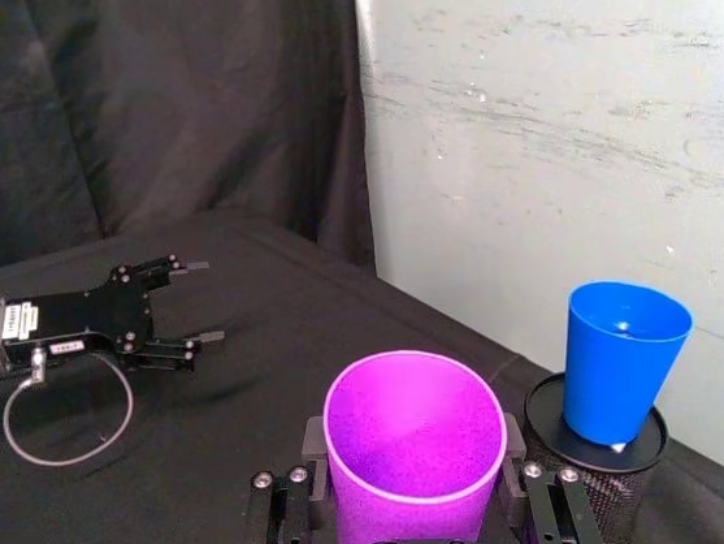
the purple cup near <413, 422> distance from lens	17 cm.
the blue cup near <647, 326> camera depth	30 cm.
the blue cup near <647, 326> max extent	9 cm.
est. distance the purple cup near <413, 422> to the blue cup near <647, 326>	20 cm.
